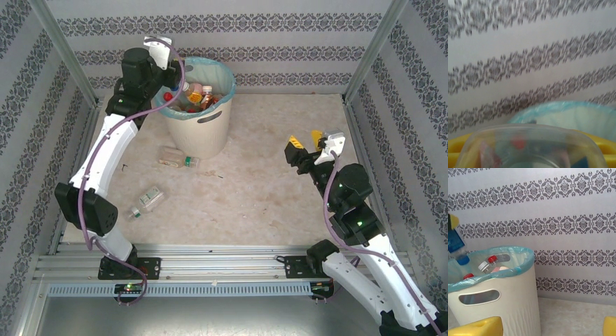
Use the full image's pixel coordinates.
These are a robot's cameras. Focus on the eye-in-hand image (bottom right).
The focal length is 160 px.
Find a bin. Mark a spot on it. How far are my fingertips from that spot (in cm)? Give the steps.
Where the fingertips would meet: at (553, 324), depth ≈ 9.3 cm
Bin: at (495, 306), depth ≈ 37.1 cm
Ahead = object depth − fingertip depth = 37.1 − 9.3 = 27.8 cm
Right of the fingertips ≈ -13.2 cm
Down from the fingertips ≈ 6.5 cm
Straight-line distance = √(ahead² + right² + down²) = √(27.8² + (-13.2)² + 6.5²) = 31.5 cm
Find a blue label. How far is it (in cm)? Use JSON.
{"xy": [452, 242], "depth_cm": 38.3}
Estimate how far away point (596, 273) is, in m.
0.65
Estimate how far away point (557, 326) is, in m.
0.59
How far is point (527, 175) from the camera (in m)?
0.58
